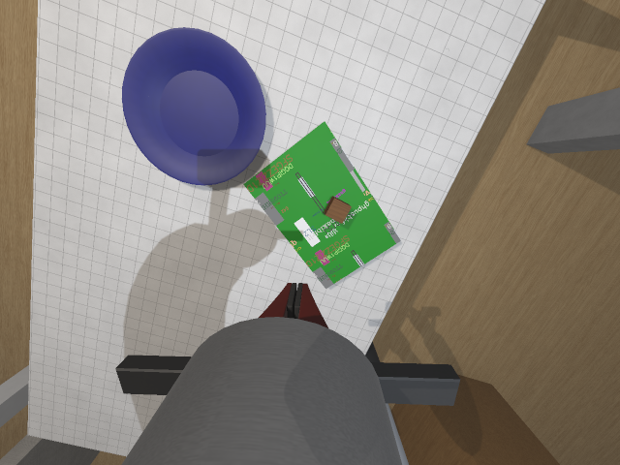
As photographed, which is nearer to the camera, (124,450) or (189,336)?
(189,336)

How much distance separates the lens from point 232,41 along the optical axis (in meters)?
0.324

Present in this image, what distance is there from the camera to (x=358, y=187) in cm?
36.2

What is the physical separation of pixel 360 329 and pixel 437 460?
1391 millimetres

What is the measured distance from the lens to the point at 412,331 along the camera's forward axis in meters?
1.493

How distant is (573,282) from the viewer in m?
1.403

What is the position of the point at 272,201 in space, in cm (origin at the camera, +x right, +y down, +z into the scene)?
(-6.0, -4.9, 36.7)

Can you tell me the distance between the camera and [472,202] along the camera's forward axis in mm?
1265

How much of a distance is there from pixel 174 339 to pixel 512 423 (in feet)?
6.315

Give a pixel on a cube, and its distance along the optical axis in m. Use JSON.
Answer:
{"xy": [337, 209], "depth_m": 0.342}

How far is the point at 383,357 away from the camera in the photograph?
5.081ft

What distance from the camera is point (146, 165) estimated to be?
0.369 m

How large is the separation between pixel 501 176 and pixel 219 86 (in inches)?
57.90

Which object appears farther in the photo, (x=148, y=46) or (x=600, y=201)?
(x=600, y=201)

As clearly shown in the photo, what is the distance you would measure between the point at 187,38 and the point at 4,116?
1.612 m

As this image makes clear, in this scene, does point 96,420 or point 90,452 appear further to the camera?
point 90,452

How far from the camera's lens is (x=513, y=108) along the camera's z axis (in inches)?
44.79

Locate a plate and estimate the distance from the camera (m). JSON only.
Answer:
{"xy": [194, 106], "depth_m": 0.343}

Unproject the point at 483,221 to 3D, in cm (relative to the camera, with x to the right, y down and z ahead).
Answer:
(99.0, -6.3, 129.4)

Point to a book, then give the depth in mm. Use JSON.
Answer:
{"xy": [307, 199], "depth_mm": 367}
